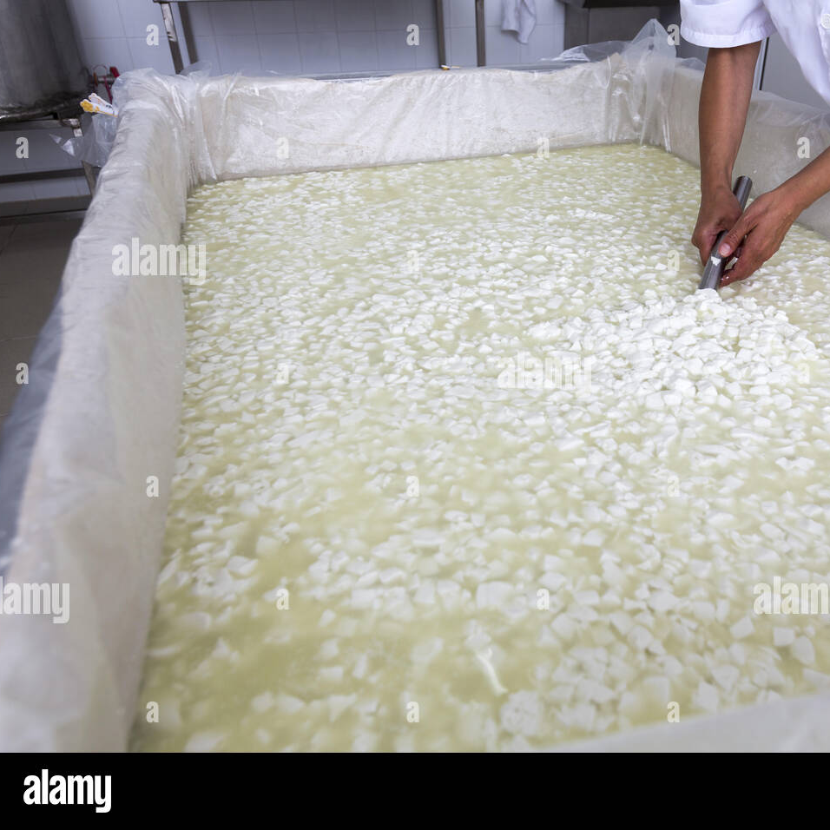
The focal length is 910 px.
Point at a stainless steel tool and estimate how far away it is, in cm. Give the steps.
Position in the image: (716, 258)
Edges: (708, 287), (747, 176)
Size in the image = √((747 − 708)² + (287 − 176)²) = 118 px
Real size ≈ 17.0 cm
Distance from the camera = focal length × real size / size in the image = 910 × 17.0 / 118 = 131.1 cm
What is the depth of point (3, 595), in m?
0.64
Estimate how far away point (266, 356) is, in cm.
117.0
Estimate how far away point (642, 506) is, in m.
0.94
